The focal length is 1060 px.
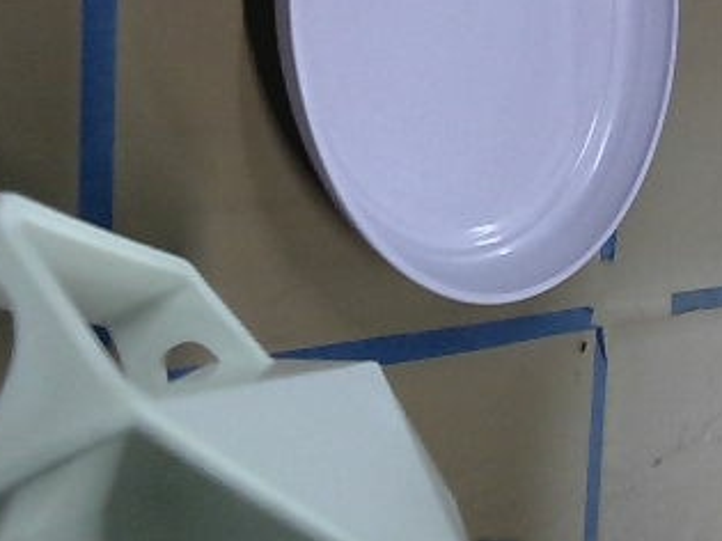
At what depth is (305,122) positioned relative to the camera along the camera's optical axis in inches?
11.28

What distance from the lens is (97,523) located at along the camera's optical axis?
0.632ft

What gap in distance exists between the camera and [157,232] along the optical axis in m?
0.288

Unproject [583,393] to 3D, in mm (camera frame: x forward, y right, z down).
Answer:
(441, 92, 51)

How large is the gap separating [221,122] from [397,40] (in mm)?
71

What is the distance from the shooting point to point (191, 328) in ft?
0.837

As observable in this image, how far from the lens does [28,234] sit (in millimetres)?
216

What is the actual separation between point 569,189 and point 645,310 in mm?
95

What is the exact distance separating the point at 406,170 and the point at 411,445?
15.8 centimetres

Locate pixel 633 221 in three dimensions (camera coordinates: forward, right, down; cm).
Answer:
(45.3, 11.7, -2.1)

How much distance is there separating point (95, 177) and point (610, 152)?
0.700ft

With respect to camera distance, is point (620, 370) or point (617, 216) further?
point (620, 370)

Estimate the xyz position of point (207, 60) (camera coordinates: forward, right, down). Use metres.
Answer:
(0.292, -0.043, -0.058)

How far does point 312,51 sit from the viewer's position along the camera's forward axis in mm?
305

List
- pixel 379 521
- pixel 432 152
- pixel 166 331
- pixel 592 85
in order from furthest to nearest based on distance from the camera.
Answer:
pixel 592 85 > pixel 432 152 > pixel 166 331 > pixel 379 521

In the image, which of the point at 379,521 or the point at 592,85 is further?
the point at 592,85

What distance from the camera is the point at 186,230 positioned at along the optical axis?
295 millimetres

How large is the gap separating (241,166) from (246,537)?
138mm

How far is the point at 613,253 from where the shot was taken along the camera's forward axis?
44.4cm

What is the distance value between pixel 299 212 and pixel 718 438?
302mm

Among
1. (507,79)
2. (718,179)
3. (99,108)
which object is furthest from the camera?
(718,179)

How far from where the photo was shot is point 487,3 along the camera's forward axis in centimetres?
36.4

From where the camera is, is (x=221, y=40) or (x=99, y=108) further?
(x=221, y=40)
